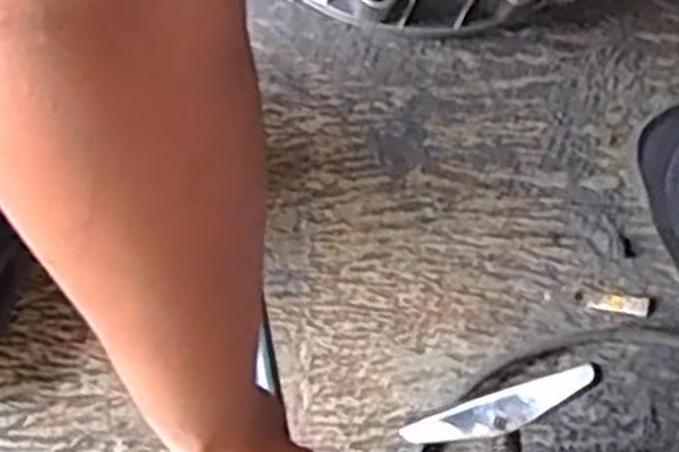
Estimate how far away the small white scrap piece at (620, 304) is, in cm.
63.9
